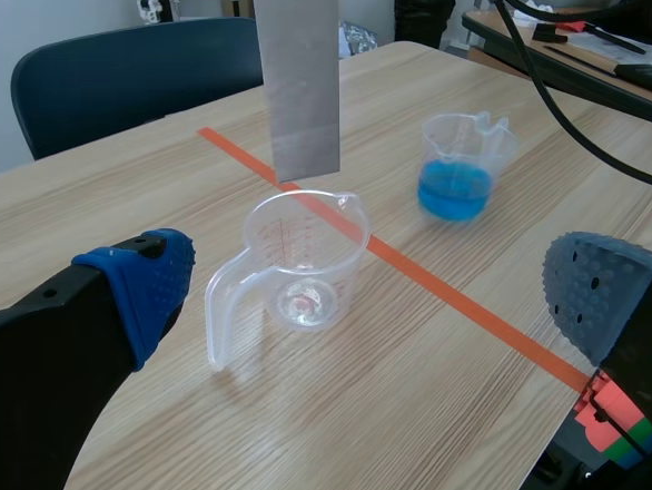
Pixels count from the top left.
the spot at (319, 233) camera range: 36.6 cm.
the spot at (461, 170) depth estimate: 44.9 cm.
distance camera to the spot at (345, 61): 86.6 cm.
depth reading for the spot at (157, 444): 28.7 cm.
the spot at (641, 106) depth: 79.3 cm.
